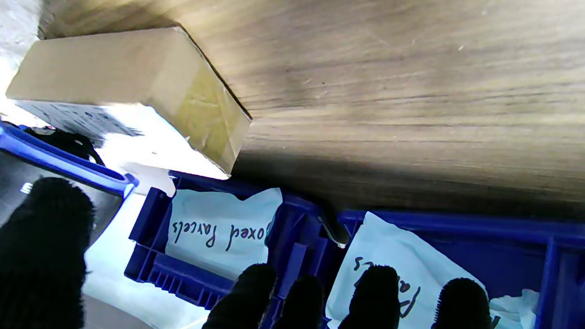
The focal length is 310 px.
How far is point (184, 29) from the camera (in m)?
0.145
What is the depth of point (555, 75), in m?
0.103
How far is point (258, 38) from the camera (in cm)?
13.4
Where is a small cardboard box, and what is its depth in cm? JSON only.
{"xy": [128, 88], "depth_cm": 14.4}
